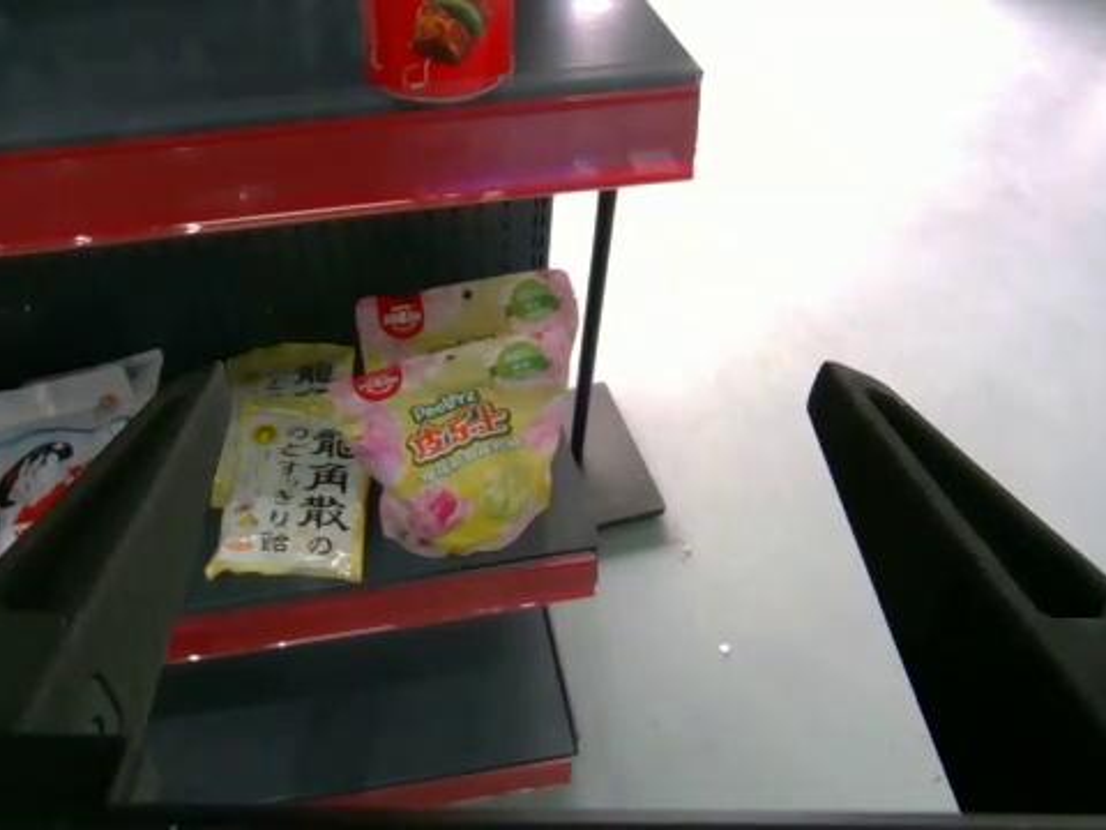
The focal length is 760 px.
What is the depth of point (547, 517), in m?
0.685
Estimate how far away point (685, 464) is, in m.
1.401
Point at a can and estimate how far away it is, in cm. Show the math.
Pixel: (438, 38)
Opposite edges: (369, 50), (512, 50)
Apparent size = 512 - 369 = 143 px
True size ≈ 5.9 cm
Distance from the camera = focal length × true size / apparent size = 760 × 5.9 / 143 = 31.4 cm
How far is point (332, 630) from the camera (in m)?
0.653
